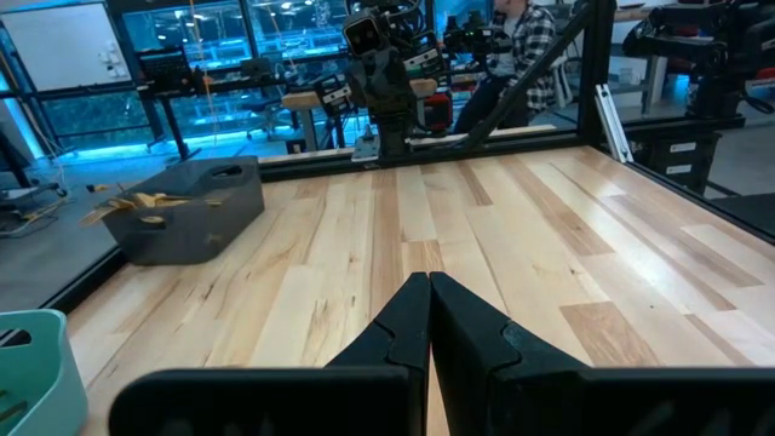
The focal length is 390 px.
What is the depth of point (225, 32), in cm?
357.6
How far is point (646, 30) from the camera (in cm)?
80.5
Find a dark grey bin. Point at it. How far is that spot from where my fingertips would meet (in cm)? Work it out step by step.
Where the fingertips would meet: at (427, 290), depth ≈ 11.0 cm
Dark grey bin: at (184, 241), depth ≈ 46.5 cm
Ahead = object depth − fingertip depth = 46.5 − 11.0 = 35.5 cm
Right of the fingertips ≈ -25.6 cm
Down from the fingertips ≈ 0.4 cm
Straight-line distance = √(ahead² + right² + down²) = √(35.5² + (-25.6)² + 0.4²) = 43.8 cm
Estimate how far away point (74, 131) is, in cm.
380.8
